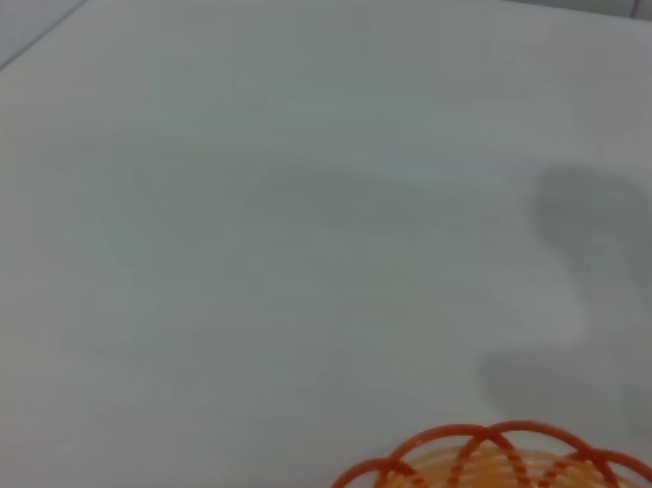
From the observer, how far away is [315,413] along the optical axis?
15.87 inches

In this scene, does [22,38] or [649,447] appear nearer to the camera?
[649,447]

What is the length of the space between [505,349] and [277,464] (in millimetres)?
126

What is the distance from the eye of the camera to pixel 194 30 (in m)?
0.693

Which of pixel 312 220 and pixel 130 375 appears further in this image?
pixel 312 220

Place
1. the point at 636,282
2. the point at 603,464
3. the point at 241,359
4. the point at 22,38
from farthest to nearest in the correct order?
the point at 22,38
the point at 636,282
the point at 241,359
the point at 603,464

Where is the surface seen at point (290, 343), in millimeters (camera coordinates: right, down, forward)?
(-15, 43, 436)

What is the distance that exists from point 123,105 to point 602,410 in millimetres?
328

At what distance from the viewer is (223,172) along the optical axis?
0.544m

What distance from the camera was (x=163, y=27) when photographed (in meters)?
0.692

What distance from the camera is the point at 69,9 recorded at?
2.239ft

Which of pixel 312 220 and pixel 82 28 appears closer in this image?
pixel 312 220

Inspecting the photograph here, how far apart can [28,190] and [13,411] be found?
0.159 meters

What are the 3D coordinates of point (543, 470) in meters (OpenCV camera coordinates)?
(0.074, 0.078, 0.348)

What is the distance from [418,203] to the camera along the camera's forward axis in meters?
0.539

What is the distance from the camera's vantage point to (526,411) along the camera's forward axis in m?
0.418

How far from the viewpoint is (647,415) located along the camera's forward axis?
42.6 cm

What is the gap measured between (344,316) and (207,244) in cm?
8.2

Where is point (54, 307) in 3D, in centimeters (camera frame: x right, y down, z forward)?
(-12.1, 2.8, 43.8)

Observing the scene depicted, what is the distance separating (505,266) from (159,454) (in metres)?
0.208

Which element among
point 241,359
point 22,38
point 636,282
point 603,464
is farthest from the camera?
point 22,38

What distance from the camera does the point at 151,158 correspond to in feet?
1.802

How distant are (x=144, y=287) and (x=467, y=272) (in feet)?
0.516
